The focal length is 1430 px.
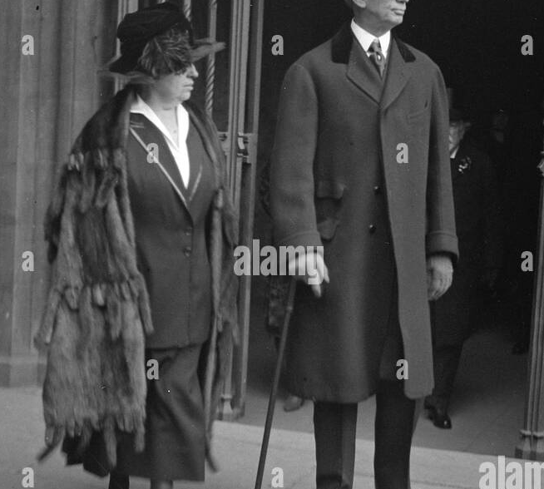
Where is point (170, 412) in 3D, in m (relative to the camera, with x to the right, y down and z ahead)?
(-0.37, 0.62, 5.19)

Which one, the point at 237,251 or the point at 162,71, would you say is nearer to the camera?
the point at 162,71

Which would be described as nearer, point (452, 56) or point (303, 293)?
point (303, 293)

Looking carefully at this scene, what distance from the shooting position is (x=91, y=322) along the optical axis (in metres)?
5.22

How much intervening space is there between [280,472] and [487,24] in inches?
335

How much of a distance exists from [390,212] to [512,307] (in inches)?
277

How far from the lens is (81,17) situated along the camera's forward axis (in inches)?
301

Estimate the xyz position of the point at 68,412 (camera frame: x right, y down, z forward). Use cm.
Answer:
(-75, 62, 521)

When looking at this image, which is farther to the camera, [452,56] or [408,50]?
[452,56]

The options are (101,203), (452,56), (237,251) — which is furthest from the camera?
(452,56)

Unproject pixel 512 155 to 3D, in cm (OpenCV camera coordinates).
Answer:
(222, -82, 1317)

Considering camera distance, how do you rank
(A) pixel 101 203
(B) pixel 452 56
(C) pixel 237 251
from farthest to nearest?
(B) pixel 452 56, (C) pixel 237 251, (A) pixel 101 203

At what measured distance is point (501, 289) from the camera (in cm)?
1218

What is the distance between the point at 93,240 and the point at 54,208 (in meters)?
0.22

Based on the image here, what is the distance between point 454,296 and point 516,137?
633 cm

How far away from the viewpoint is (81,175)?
523cm

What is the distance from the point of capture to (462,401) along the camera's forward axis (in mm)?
8324

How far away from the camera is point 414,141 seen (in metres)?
5.42

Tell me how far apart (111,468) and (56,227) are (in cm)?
92

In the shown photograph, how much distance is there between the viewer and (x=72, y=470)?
6.25 meters

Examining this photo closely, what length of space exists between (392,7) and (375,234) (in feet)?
2.80

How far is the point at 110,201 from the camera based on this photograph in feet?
16.9

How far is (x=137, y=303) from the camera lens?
5162 mm
